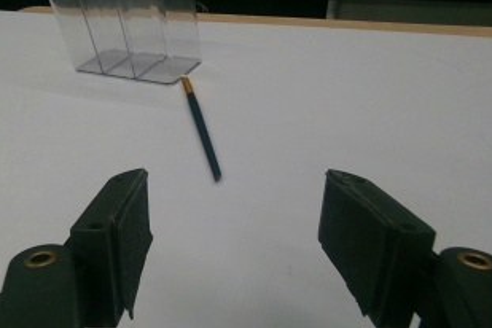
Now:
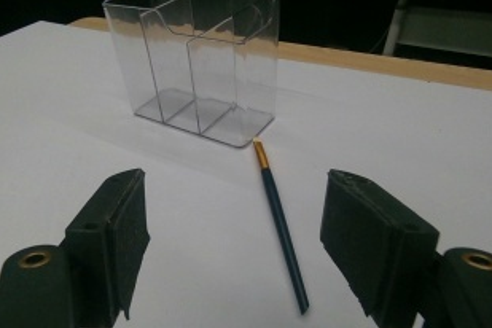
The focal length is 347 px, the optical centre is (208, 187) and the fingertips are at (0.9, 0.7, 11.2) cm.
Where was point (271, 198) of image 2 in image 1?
[195, 115]
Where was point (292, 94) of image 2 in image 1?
[215, 45]
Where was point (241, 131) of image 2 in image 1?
[170, 73]
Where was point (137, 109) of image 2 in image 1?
[79, 66]
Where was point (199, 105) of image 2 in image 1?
[134, 59]
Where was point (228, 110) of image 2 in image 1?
[159, 61]
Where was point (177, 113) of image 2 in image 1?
[115, 66]
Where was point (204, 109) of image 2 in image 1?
[138, 61]
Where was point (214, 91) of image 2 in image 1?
[146, 48]
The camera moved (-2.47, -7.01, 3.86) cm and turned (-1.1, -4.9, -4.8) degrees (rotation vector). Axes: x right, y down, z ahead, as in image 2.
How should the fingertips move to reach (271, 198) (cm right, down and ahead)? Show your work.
Same point in image 1: (195, 115)
Lens distortion: small
Corrected for the turn = (195, 115) rotated by (1.1, 4.9, 4.8) degrees = (231, 108)
Shift in y = 108 − 198 = -90 px
Pixels from centre = 108 − 187 = -79 px
Depth = (focal length × move down − pixels from centre × move ahead) / shift = (347 × (-7.01) − (-79) × 3.86) / (-90) = (-2432.47 − (-304.94)) / (-90) = -2127.53 / (-90) = 23.6 cm
Right of the camera = (x − centre x) × depth / focal length = (271 − 208) × 23.6 / 347 = 4.3 cm
Down from the camera = (y − centre y) × depth / focal length = (198 − 187) × 23.6 / 347 = 0.7 cm
Offset = (right, down, depth) − fingertips = (4.3, 0.7, 23.6) − (0.9, 0.7, 11.2) = (3.4, 0.0, 12.4) cm
Between the fingers? no
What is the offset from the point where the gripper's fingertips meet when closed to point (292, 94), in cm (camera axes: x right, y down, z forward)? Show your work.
Same point in image 1: (215, 45)
Lens distortion: small
Corrected for the turn = (215, 45) rotated by (1.1, 4.9, 4.8) degrees = (257, 39)
Shift in y = 39 − 94 = -55 px
Pixels from centre = 39 − 187 = -148 px
Depth = (focal length × move down − pixels from centre × move ahead) / shift = (347 × (-7.01) − (-148) × 3.86) / (-55) = (-2432.47 − (-571.28)) / (-55) = -1861.19 / (-55) = 33.8 cm
Right of the camera = (x − centre x) × depth / focal length = (292 − 208) × 33.8 / 347 = 8.2 cm
Down from the camera = (y − centre y) × depth / focal length = (94 − 187) × 33.8 / 347 = -9.1 cm
Offset = (right, down, depth) − fingertips = (8.2, -9.1, 33.8) − (0.9, 0.7, 11.2) = (7.3, -9.8, 22.6) cm
Between the fingers? no
